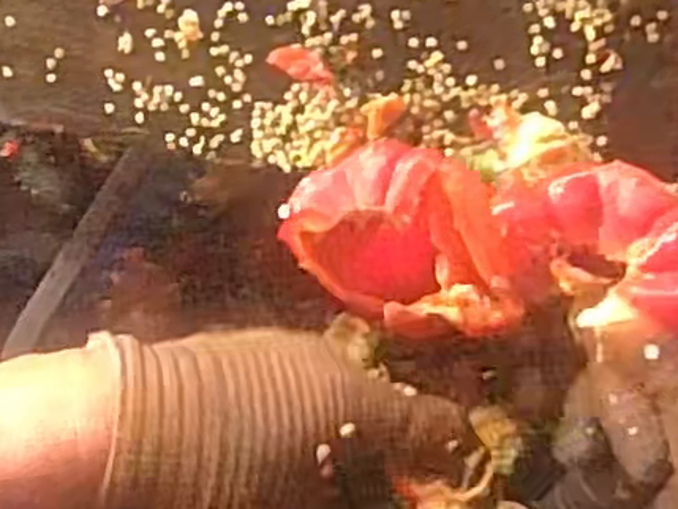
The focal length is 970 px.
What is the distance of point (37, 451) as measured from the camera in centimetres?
29.2

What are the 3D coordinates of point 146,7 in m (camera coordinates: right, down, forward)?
(-0.093, -0.119, 0.459)

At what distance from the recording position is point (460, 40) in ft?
1.550

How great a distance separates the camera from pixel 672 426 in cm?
31.1

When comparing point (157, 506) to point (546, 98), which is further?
point (546, 98)

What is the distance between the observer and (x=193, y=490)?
0.308 metres

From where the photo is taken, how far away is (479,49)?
47.3 cm

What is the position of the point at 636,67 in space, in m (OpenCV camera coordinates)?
(0.136, -0.087, 0.480)

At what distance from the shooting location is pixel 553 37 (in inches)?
18.74

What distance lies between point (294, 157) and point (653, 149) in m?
0.167

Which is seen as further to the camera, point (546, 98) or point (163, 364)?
point (546, 98)

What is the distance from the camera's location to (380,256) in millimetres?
354

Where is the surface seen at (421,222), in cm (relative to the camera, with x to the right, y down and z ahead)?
(2.8, -1.2, 35.7)

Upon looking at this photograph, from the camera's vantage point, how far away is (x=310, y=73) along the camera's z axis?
464 mm

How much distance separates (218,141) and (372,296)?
14.6cm

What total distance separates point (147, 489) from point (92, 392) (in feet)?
0.117

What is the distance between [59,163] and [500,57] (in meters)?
0.419

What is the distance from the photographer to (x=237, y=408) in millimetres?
317
